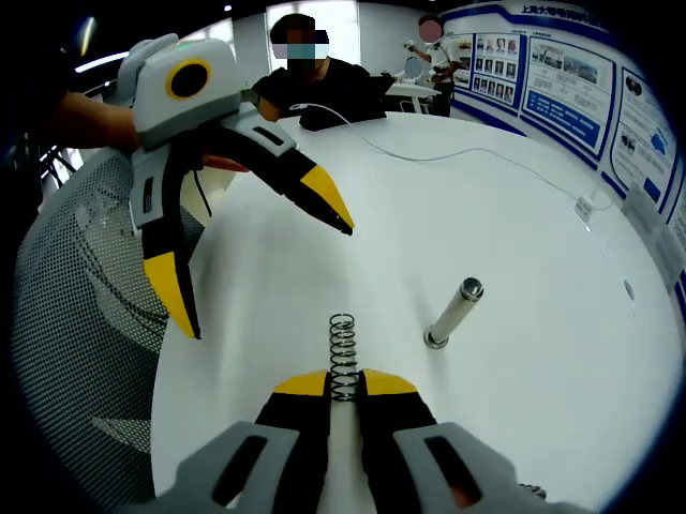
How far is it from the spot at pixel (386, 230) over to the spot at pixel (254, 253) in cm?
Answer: 12.0
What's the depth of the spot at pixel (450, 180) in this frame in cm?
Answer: 26.7
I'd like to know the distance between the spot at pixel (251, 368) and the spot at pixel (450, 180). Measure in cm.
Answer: 30.5
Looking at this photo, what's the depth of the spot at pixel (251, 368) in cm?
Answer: 12.3
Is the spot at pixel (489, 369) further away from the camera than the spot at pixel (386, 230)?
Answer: No
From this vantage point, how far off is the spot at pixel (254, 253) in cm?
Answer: 18.8
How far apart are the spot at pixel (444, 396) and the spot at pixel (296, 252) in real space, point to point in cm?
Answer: 15.5
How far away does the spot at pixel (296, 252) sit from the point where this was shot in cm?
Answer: 18.7
